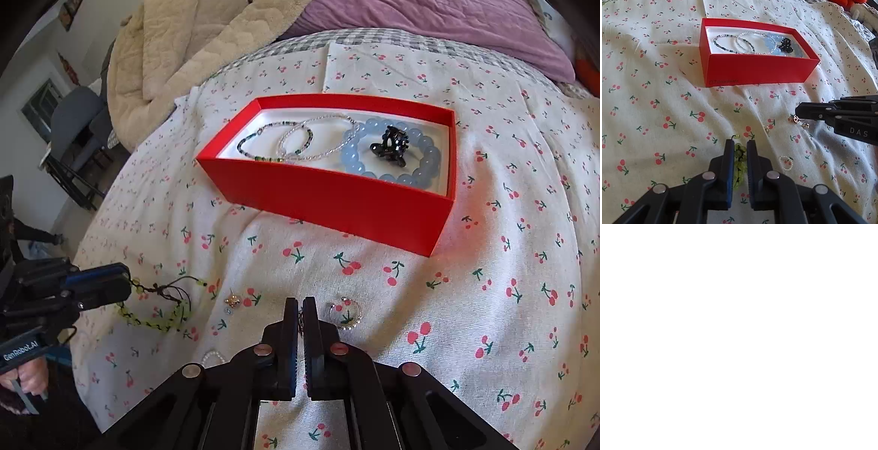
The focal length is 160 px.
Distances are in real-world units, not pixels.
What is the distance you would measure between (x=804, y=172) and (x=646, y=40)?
310mm

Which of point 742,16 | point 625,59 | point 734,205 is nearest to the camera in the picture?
point 734,205

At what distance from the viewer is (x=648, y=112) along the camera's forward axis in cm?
16.5

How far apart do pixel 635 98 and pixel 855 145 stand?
33.6 centimetres

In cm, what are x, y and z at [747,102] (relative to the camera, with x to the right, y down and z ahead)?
(1.0, -1.2, 20.5)

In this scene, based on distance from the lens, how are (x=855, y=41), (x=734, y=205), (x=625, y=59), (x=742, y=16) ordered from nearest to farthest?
(x=734, y=205)
(x=625, y=59)
(x=742, y=16)
(x=855, y=41)

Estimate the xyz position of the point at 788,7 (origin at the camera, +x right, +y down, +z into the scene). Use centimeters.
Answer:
(14.5, -31.3, 38.9)

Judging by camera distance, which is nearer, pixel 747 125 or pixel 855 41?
pixel 747 125

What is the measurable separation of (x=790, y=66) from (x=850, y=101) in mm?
101

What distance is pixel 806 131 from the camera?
0.704ft

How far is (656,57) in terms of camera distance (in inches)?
7.45

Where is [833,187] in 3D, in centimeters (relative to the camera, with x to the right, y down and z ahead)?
(12.7, 10.4, 17.1)

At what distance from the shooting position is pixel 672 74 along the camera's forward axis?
0.18 m

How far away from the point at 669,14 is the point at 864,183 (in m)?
0.48

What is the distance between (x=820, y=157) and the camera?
0.20 meters

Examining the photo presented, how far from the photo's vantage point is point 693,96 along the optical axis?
18.5 cm

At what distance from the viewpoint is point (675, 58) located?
21.9 cm

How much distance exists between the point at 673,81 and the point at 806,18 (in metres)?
0.45

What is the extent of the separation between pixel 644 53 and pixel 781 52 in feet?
0.69

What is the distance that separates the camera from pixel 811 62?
22.2 cm

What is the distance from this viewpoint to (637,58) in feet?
0.61

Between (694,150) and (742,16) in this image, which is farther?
(742,16)

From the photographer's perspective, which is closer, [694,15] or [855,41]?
[694,15]
